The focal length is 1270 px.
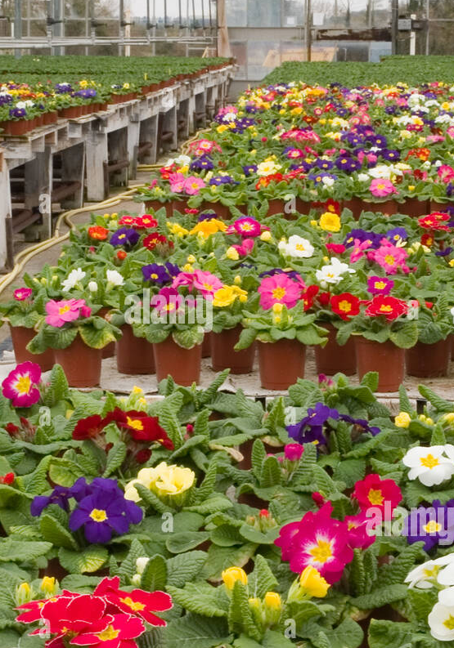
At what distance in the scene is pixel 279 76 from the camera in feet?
42.8

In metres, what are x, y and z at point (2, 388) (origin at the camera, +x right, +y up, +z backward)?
(-0.46, -0.13, -2.60)

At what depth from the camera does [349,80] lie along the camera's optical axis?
1142 centimetres

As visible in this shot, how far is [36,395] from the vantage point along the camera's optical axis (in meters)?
2.55

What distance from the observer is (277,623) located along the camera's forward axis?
1.67 metres

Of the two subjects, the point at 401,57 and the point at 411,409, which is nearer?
the point at 411,409

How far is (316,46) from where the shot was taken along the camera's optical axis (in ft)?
84.6

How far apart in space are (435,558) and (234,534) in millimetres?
307

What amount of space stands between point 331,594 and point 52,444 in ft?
2.28

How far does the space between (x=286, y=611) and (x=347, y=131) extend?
15.7 ft

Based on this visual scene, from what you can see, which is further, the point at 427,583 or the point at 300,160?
the point at 300,160

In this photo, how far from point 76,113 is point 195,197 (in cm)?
437

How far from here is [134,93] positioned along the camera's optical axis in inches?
428

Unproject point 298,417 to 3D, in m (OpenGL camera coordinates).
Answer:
(0.13, -0.18, -2.39)

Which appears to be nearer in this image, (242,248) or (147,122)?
(242,248)

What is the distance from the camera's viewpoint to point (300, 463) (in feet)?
7.13

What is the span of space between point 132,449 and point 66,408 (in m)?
0.35

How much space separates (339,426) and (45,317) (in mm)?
1077

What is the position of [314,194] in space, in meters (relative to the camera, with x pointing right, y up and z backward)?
(0.33, 0.49, -4.85)

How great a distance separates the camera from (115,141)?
11172mm

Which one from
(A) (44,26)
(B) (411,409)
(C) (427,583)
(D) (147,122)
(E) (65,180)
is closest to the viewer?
(C) (427,583)

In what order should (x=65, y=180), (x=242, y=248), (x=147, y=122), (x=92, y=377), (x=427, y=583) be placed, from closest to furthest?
(x=427, y=583), (x=92, y=377), (x=242, y=248), (x=65, y=180), (x=147, y=122)

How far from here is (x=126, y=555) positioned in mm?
1938
